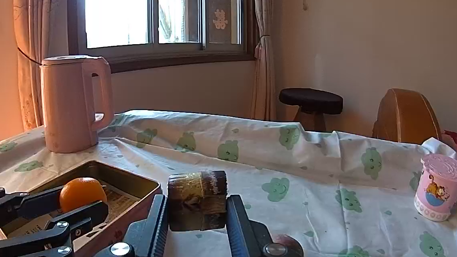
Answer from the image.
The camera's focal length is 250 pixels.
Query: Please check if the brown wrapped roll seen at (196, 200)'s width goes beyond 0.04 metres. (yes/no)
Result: no
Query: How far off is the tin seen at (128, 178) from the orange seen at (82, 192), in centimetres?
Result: 18
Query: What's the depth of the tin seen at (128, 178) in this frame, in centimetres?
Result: 35
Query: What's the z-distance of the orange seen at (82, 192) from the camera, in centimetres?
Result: 17
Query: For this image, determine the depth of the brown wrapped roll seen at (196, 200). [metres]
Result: 0.11
